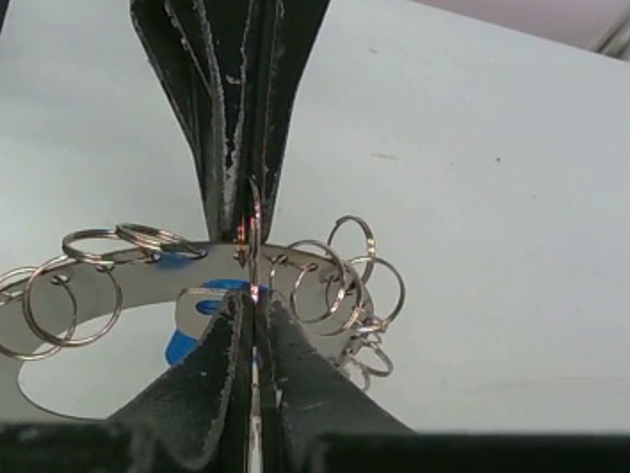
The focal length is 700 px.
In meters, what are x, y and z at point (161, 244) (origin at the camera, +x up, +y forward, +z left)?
(-0.002, 0.167, 0.038)

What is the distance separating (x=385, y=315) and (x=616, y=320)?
8.38 inches

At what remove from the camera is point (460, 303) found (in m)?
0.52

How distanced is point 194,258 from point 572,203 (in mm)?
541

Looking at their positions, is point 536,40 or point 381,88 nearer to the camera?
point 381,88

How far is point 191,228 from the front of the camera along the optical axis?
461 millimetres

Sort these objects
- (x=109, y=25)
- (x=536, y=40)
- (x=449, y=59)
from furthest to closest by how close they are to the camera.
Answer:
(x=536, y=40) → (x=449, y=59) → (x=109, y=25)

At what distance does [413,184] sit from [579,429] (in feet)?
0.72

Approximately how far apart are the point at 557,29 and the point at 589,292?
0.42m

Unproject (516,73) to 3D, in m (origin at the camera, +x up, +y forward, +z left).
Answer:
(0.170, 0.737, -0.209)

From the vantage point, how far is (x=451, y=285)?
1.715ft

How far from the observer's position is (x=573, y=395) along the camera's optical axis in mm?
507

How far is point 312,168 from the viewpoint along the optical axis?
21.19 inches

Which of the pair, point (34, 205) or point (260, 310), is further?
point (34, 205)

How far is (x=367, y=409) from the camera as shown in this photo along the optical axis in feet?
0.28

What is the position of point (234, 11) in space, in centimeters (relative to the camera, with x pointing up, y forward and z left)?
(4.9, 14.9, 1.8)

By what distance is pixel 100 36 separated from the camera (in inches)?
21.15

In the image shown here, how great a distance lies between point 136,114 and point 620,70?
1.941ft

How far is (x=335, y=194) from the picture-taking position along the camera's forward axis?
53.2 cm

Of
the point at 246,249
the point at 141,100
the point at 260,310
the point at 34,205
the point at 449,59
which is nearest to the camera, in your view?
the point at 260,310

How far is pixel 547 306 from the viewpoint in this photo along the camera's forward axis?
1.804 ft

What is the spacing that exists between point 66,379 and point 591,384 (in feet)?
1.21

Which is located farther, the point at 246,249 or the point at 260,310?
the point at 246,249
